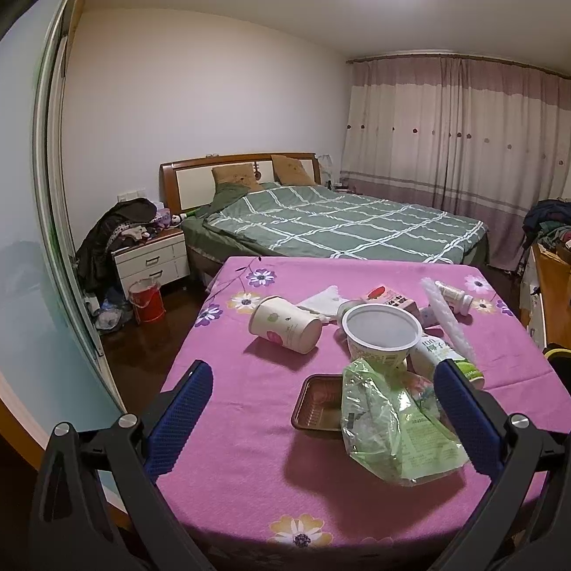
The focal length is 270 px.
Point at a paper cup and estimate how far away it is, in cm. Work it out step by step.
Location: (276, 319)
Opposite edges: (254, 310), (319, 337)
Size in the image = sqrt((319 - 254)^2 + (337 - 310)^2) = 70 px
Physical size ≈ 10.1 cm
Depth = focal length * physical size / size in the image = 270 * 10.1 / 70 = 39.0 cm
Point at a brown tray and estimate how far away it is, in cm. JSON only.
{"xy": [317, 409], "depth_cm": 26.9}
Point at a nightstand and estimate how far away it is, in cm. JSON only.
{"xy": [159, 258], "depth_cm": 173.7}
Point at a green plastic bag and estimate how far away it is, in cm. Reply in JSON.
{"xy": [408, 449], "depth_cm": 19.1}
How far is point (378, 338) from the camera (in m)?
0.323
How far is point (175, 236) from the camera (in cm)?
179.9
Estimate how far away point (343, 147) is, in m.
3.484
